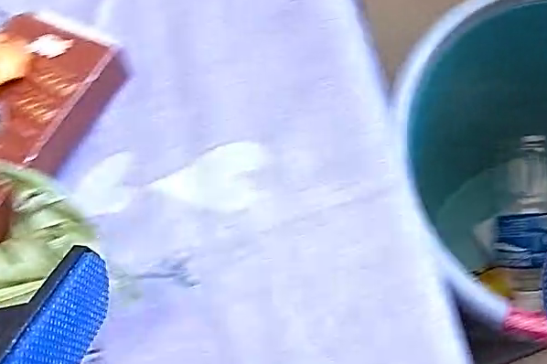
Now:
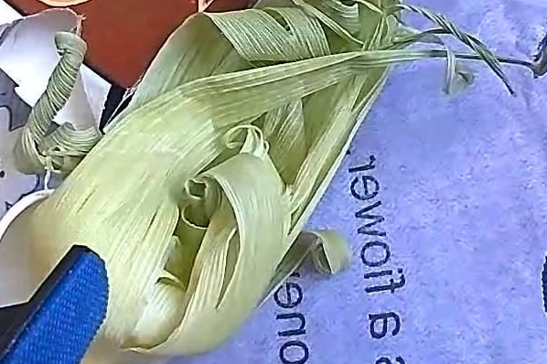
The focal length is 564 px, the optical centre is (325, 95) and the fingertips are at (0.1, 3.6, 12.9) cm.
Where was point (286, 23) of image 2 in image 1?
[11, 258]
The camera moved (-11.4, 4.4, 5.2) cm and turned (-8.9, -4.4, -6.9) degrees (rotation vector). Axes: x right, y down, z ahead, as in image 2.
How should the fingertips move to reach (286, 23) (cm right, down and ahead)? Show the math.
Same point in image 1: (11, 258)
Lens distortion: too large to triangulate
Depth ≈ 17.9 cm
Right of the camera = (x − centre x) × depth / focal length = (286 − 325) × 17.9 / 564 = -1.2 cm
Down from the camera = (y − centre y) × depth / focal length = (23 − 95) × 17.9 / 564 = -2.3 cm
From the fingertips = (right, down, depth) − fingertips = (-1.2, -2.3, 17.9) − (0.1, 3.6, 12.9) = (-1.3, -5.9, 5.0) cm
Is that point where the fingertips would close? no
